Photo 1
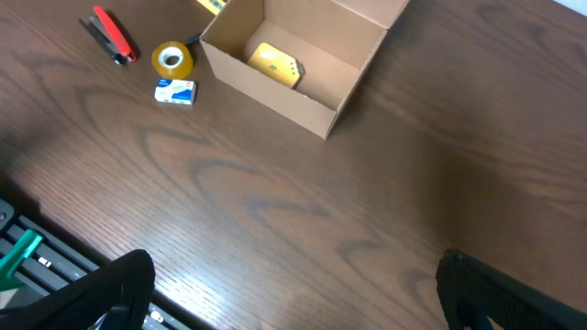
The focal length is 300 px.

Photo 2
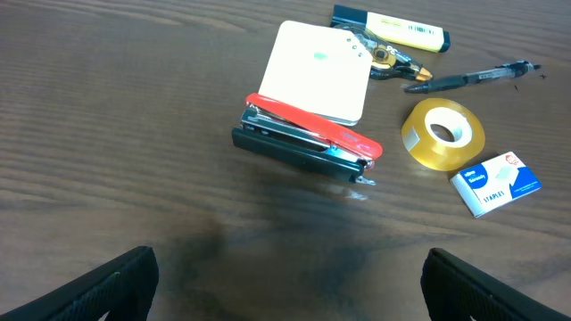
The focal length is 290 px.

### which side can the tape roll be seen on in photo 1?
left

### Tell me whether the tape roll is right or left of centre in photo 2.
right

